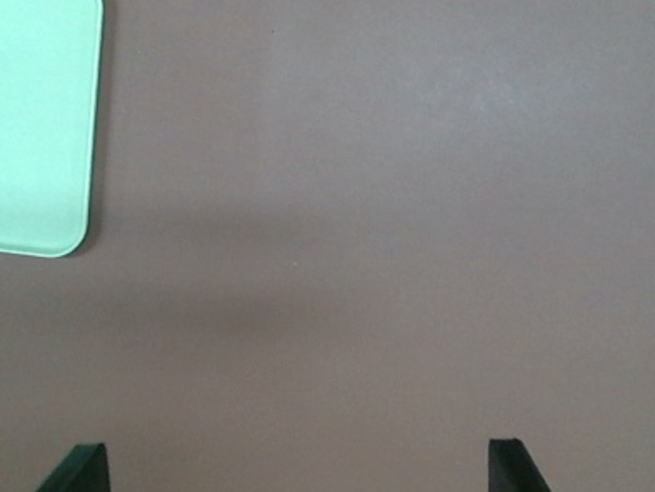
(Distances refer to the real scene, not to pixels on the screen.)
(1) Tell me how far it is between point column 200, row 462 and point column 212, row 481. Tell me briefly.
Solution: About 22 mm, straight-line.
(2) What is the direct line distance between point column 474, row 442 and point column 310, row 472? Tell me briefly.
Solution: Straight line: 163 mm.
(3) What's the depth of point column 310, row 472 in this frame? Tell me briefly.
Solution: That's 647 mm.
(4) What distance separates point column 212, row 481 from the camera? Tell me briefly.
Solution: Looks like 652 mm.
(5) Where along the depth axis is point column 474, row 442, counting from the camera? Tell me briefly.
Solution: Roughly 635 mm from the viewpoint.
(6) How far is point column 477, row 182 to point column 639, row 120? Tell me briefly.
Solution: 158 mm or so.
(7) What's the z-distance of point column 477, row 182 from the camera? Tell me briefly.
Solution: Approximately 595 mm.
